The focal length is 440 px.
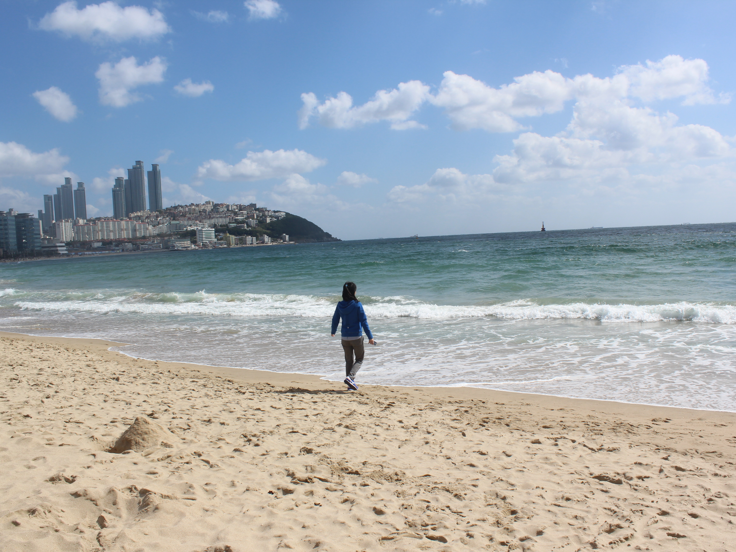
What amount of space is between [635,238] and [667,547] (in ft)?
233

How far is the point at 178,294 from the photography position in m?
22.6

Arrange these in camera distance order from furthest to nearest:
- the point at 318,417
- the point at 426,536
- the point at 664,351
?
the point at 664,351, the point at 318,417, the point at 426,536

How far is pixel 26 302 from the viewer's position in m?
22.4

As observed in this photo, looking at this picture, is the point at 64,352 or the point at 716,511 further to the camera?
the point at 64,352

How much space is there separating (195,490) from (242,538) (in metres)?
0.80

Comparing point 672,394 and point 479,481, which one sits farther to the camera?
point 672,394

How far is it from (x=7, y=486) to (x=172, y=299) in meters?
19.0

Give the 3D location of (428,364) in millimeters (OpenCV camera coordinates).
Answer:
(1219, 1798, 8819)

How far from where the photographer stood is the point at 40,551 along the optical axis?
265 cm

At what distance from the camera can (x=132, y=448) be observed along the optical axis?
4.25 metres

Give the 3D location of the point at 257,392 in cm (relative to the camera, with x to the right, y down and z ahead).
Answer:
(-173, 184, 692)

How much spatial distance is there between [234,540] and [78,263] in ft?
284

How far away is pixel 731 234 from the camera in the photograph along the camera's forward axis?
193ft

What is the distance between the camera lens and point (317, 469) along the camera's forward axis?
13.1 ft

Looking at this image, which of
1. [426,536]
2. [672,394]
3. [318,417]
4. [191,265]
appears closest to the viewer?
[426,536]

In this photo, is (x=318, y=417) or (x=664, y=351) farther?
(x=664, y=351)

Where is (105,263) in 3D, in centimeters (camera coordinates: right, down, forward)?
(-3809, -176, 6459)

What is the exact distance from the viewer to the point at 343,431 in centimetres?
506

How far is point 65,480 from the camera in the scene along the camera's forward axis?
350cm

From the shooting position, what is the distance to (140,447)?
4.28 metres

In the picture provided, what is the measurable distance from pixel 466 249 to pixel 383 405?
51991 mm

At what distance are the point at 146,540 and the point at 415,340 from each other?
28.7 ft
